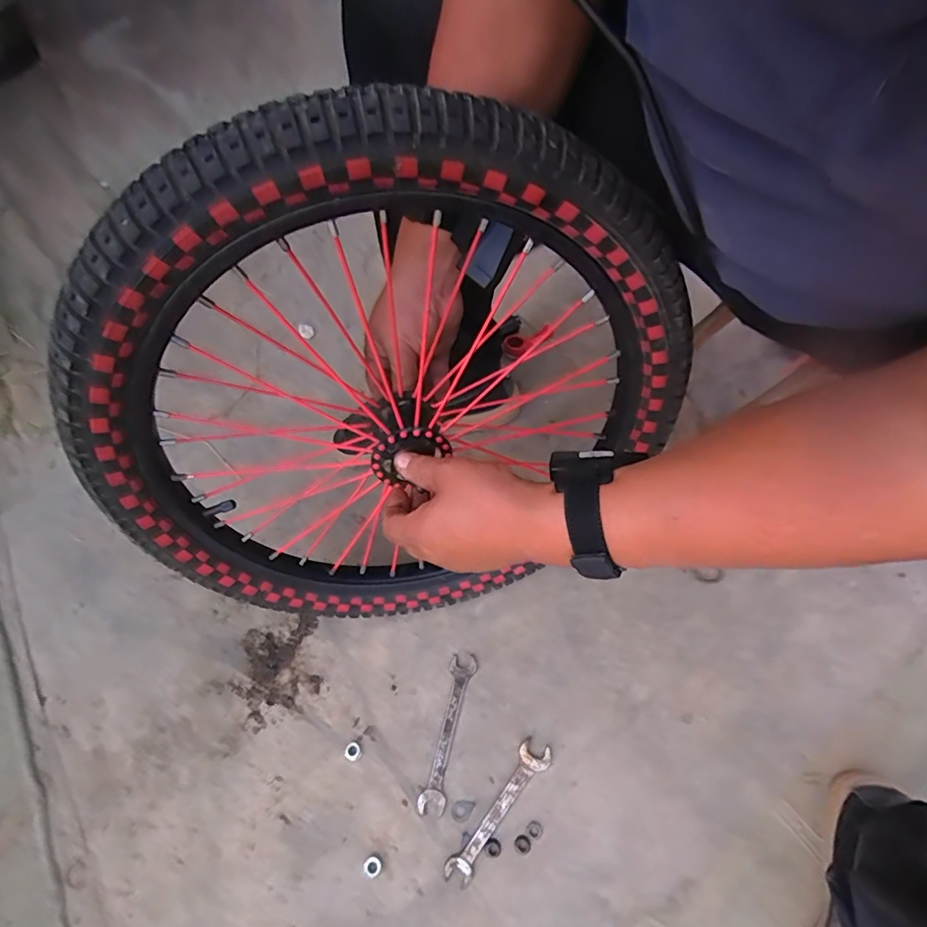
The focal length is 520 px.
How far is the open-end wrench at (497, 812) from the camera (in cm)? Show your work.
Edges: (550, 746), (461, 886)
Real size parallel to the image plane ≈ 16.8 cm
Size in the image = √((550 − 461)² + (886 − 746)²) = 166 px
Distance = focal length × real size ÷ size in the image = 520 × 16.8 ÷ 166 = 52.6 cm
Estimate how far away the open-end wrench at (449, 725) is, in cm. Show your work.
Edges: (468, 652), (429, 814)
Real size parallel to the image plane ≈ 18.2 cm
Size in the image = √((468 − 429)² + (814 − 652)²) = 167 px
Distance = focal length × real size ÷ size in the image = 520 × 18.2 ÷ 167 = 56.7 cm
